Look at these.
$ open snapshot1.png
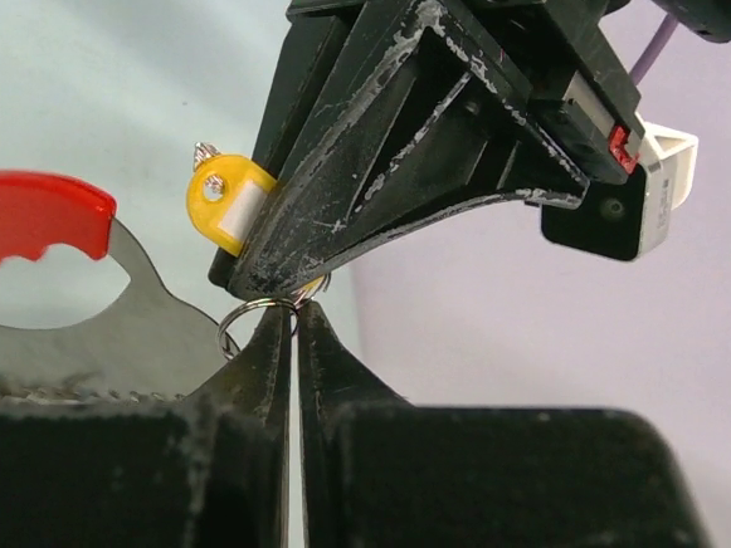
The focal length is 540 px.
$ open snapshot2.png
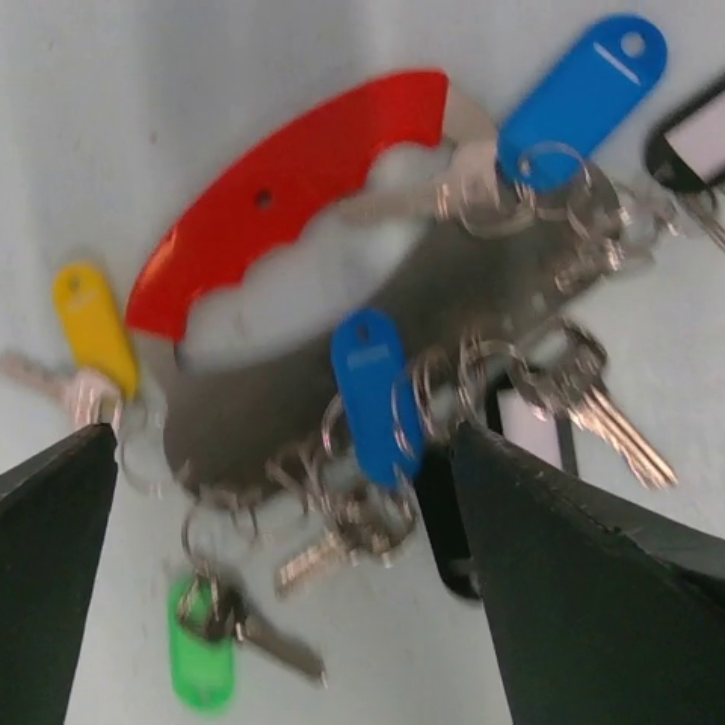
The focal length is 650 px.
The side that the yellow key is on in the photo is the left.
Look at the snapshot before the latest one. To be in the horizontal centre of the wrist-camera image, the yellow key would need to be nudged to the right.
